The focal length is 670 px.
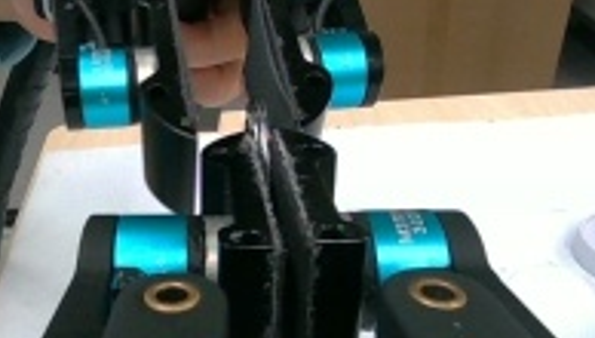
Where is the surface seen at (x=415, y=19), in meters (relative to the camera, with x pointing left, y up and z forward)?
(-0.321, 0.418, 1.944)

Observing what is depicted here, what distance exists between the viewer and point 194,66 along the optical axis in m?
0.218

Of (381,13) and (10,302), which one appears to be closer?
(10,302)

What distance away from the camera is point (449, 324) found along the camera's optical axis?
69 millimetres

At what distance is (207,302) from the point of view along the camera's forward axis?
0.225 ft

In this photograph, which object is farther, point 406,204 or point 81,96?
point 406,204

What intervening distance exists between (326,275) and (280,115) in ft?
0.197

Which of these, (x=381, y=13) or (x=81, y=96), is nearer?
(x=81, y=96)

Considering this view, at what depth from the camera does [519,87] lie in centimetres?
212.1

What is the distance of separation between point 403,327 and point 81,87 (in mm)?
102

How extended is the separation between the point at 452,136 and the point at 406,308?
509 mm

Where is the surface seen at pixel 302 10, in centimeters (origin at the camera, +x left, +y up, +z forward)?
(-0.1, 3.8, 16.1)

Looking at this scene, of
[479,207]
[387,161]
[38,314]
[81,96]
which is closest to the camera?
[81,96]

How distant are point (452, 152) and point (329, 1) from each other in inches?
15.58

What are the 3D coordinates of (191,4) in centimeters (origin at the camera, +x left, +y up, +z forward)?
(3.5, 5.4, 21.6)

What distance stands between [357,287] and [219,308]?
2.2 centimetres

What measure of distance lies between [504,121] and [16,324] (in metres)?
0.421

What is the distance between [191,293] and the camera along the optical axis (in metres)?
0.070

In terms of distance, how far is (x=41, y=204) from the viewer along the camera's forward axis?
0.474 meters

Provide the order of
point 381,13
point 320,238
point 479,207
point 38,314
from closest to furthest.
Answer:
point 320,238, point 38,314, point 479,207, point 381,13

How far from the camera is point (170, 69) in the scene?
13.8 centimetres

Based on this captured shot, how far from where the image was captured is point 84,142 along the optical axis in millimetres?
558

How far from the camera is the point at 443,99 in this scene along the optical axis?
640 millimetres
